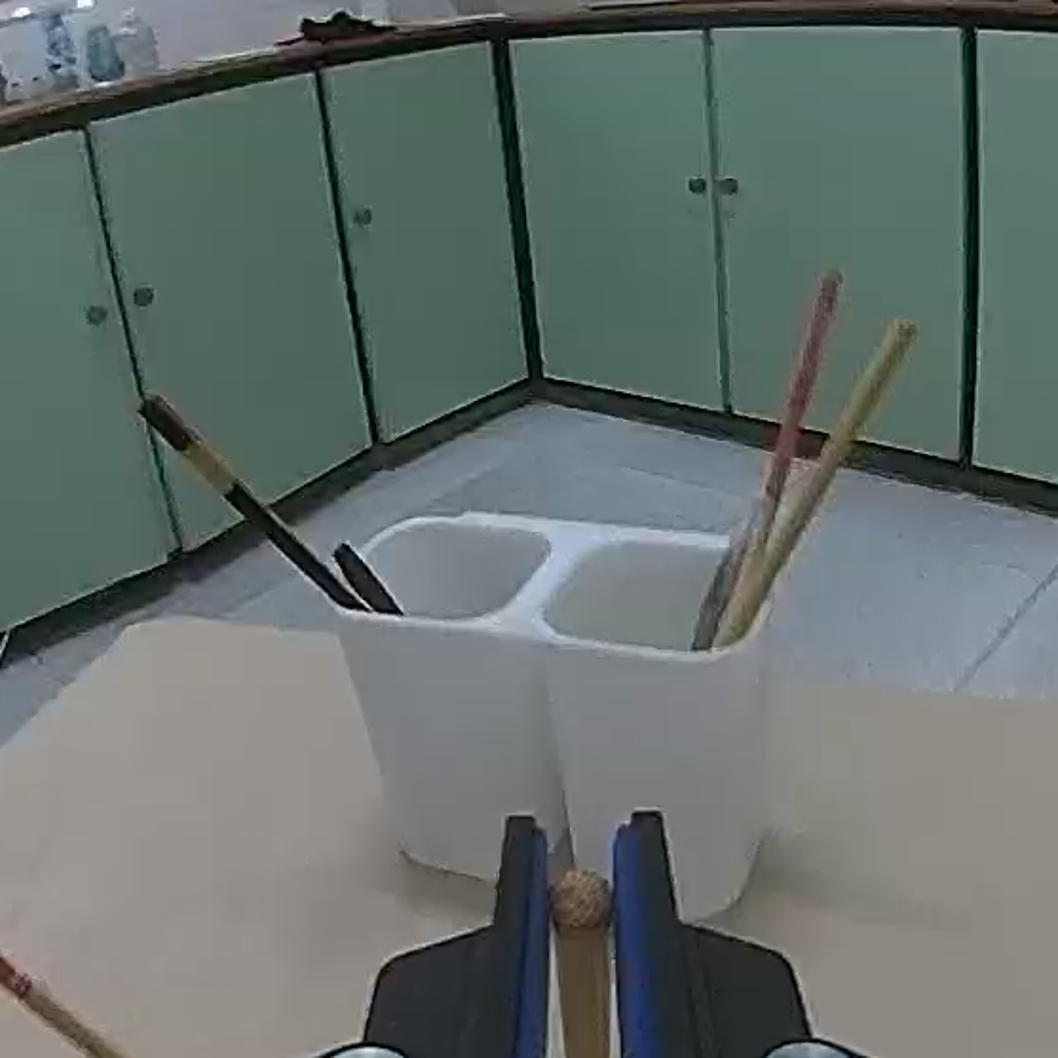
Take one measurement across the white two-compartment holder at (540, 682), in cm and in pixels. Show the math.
Physical size ≈ 14.3 cm
Edge pixels: (356, 691), (766, 731)
Size in pixels = √((766 − 356)² + (731 − 691)²) = 412 px
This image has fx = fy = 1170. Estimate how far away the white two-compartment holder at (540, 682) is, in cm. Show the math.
Distance = focal length × physical size ÷ size in pixels = 1170 × 14.3 ÷ 412 = 40.6 cm
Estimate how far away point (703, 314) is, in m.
2.03
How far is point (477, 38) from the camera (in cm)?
202.8
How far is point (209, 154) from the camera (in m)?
1.65
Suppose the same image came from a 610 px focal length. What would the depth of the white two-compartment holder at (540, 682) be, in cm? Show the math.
Distance = focal length × physical size ÷ size in pixels = 610 × 14.3 ÷ 412 = 21.2 cm
